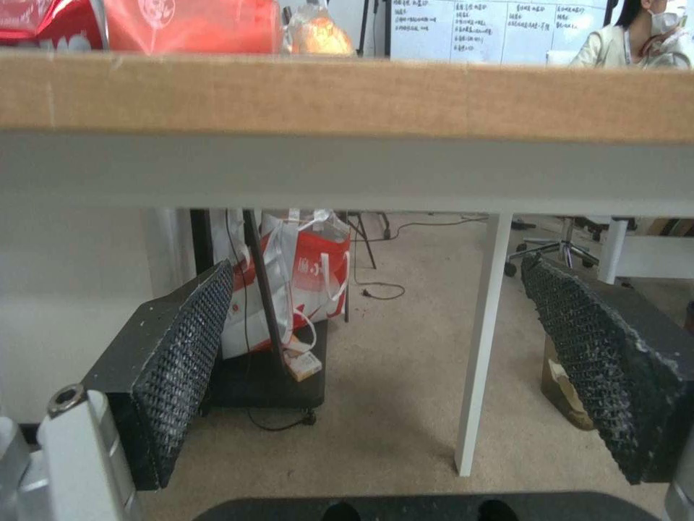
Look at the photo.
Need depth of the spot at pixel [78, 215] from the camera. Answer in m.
0.850 m.
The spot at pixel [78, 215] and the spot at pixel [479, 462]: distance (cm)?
116.5 cm.
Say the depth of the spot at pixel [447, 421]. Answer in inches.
44.3 in.
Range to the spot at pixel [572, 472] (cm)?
100.2 cm.
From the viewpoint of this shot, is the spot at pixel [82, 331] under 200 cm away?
Yes.
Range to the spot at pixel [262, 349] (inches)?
46.1 in.
